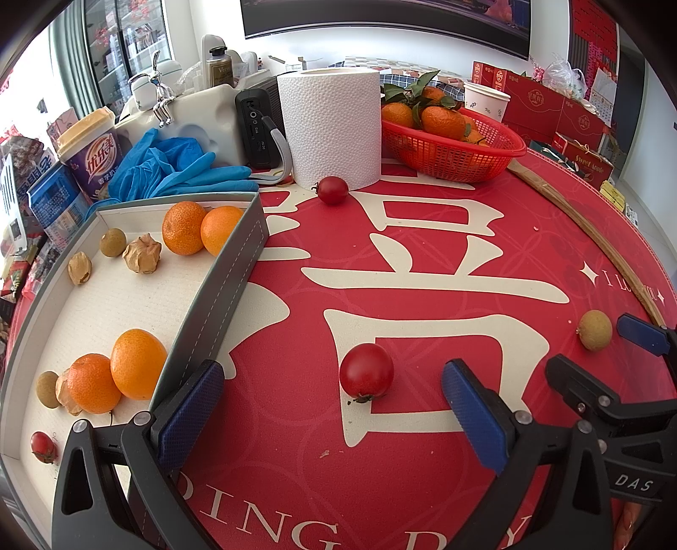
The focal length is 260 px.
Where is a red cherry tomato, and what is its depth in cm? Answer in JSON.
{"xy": [367, 371], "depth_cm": 9.6}
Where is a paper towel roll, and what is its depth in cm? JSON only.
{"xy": [330, 108], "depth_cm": 14.4}
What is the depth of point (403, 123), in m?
0.19
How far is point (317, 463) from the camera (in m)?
0.09
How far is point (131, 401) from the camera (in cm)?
10.2
